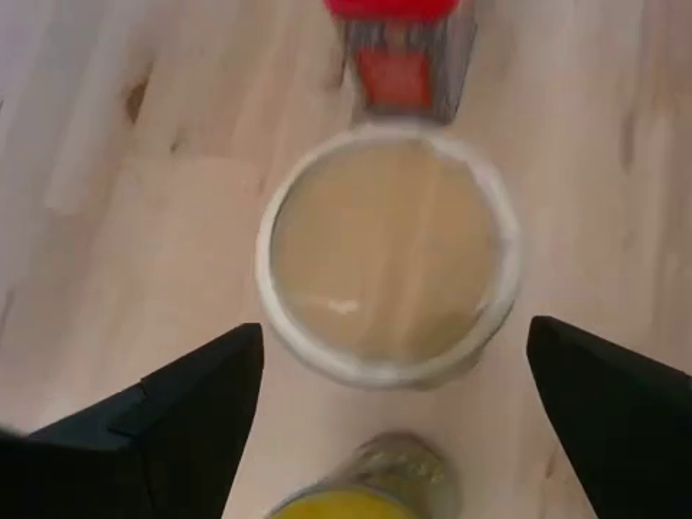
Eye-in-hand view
Query: Could you estimate how far the spot at pixel (x=18, y=72) is from the camera (inches)? Roughly is fine.
Result: 12 inches
Query: Work out how far the spot at pixel (x=591, y=384) is from the spot at pixel (x=18, y=72). (in inches) Roughly is fine.
Result: 14 inches
Query: checking depth order, the spot at pixel (x=580, y=433) or the spot at pixel (x=682, y=118) nearer the camera?
Result: the spot at pixel (x=580, y=433)
Query: Is it the spot at pixel (x=613, y=454) or the spot at pixel (x=250, y=116) that's closer to the camera?
Result: the spot at pixel (x=613, y=454)
Query: what is distance between the spot at pixel (x=580, y=433) and the spot at pixel (x=682, y=118)
(in inches) Roughly is fine.
Result: 7 inches
Query: depth of the spot at pixel (x=630, y=384)
(in inches) Roughly is fine.
Result: 3 inches
Query: Compute the depth of the spot at pixel (x=591, y=384) in camera coordinates. (in inches) Roughly is fine.
Result: 3 inches
